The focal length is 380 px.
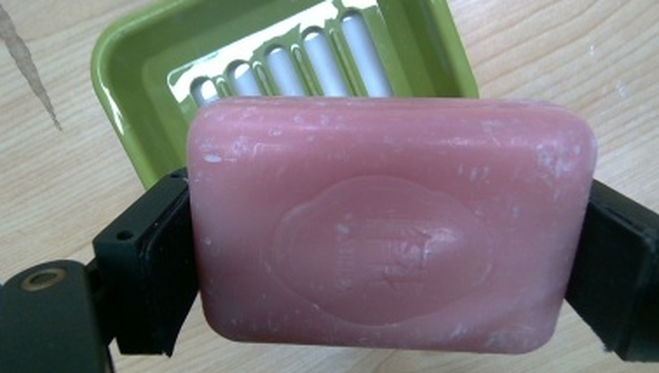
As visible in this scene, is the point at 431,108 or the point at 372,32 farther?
the point at 372,32

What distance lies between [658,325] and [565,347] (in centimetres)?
15.7

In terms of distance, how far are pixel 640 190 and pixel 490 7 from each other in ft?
0.368

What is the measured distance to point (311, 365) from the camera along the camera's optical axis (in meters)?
0.198

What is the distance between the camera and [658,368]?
0.641ft

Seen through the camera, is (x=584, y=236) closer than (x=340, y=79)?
Yes

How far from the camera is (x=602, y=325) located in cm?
7.1

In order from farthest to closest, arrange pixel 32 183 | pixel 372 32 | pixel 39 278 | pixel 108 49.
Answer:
pixel 32 183, pixel 372 32, pixel 108 49, pixel 39 278

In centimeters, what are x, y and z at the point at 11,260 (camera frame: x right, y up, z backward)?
(-15.9, -3.7, -18.9)

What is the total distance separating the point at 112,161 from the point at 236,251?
0.137m

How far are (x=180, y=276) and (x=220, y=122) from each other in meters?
0.032

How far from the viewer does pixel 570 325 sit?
0.627 ft

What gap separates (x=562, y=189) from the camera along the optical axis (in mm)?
65

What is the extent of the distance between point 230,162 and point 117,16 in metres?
0.145

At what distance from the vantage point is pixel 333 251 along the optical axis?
0.072 metres

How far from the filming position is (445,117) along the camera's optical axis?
0.212 ft

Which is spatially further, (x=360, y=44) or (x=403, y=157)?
(x=360, y=44)

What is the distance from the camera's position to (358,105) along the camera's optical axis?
0.219 feet

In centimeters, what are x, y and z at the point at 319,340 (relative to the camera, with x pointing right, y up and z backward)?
(-0.2, -3.2, -7.9)

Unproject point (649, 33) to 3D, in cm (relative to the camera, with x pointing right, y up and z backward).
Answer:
(14.1, 6.7, -16.3)

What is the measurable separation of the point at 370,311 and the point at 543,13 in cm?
15.8

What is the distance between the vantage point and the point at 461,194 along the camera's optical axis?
0.217 feet

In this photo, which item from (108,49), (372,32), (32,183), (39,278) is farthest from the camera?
(32,183)
